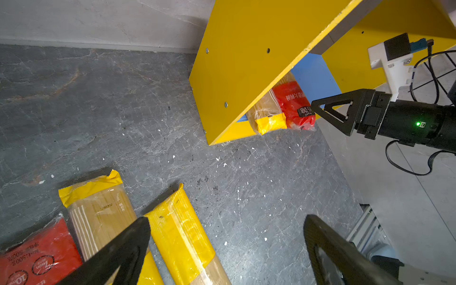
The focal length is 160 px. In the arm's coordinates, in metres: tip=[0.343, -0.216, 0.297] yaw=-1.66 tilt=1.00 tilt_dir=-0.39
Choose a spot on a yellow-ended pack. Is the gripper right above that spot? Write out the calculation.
Yellow-ended pack: pixel (181, 239)
Spot straight below the gripper: (169, 224)
Offset right in the picture ≈ 0.025 m
Offset up in the picture ≈ -0.024 m
Picture right, in the arm's axes = (cos(yaw), sin(yaw)) = (cos(-1.66), sin(-1.66)) = (-0.089, -0.996)
Picture up, in the arm's axes = (-sin(yaw), cos(yaw)) = (0.996, -0.089)
Move = offset right × picture right + offset up × picture up = 0.025 × (-0.089, -0.996) + (-0.024) × (0.996, -0.089) = (-0.026, -0.023) m
Goal = tip + move = (0.343, -0.216) + (-0.026, -0.023) = (0.317, -0.239) m
Length of the move = √((-0.026)² + (-0.023)²) = 0.035 m
Lined up (within 0.02 m)? 0.035 ≥ 0.02, so no
